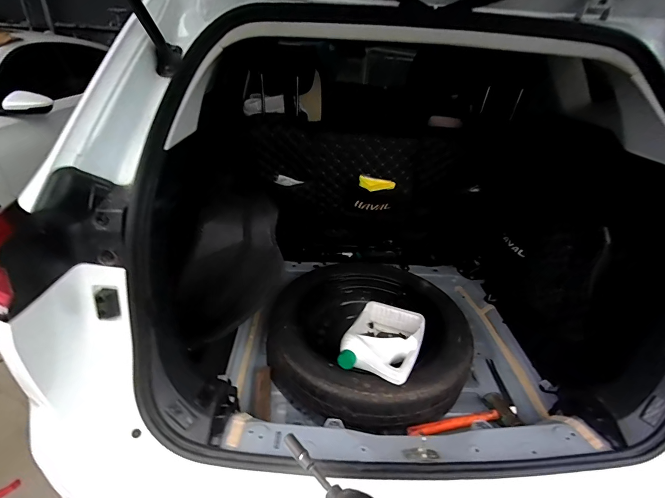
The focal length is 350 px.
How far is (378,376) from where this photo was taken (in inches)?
36.98

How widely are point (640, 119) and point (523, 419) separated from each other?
2.745 ft

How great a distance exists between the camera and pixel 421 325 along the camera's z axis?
3.596 feet

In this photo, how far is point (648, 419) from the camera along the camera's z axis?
2.451 ft

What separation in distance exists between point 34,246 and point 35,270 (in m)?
0.040

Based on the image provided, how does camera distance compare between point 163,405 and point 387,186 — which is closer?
point 163,405

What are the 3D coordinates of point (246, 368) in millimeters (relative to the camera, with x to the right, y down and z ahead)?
(-266, 369, 1071)

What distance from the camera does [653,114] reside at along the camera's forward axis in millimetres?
769

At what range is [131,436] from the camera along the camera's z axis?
0.686 m

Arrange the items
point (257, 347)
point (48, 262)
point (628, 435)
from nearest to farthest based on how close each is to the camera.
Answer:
point (48, 262)
point (628, 435)
point (257, 347)

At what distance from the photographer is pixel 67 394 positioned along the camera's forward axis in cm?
65.5

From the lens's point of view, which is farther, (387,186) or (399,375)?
(387,186)

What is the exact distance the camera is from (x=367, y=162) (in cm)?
118.8

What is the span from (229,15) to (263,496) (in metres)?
0.998

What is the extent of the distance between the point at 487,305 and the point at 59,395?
137.6 cm

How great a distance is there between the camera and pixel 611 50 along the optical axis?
2.395ft

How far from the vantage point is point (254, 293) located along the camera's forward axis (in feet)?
2.733

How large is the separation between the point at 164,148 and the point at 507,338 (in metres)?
1.243

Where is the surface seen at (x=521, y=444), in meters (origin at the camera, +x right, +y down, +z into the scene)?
(0.417, 0.430, 0.762)

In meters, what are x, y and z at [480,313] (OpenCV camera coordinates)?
(0.596, 0.261, 1.398)

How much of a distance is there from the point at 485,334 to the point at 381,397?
23.48 inches

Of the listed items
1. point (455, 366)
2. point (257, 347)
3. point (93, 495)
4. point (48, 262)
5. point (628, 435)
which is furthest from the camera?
point (257, 347)

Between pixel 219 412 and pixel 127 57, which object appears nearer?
pixel 127 57
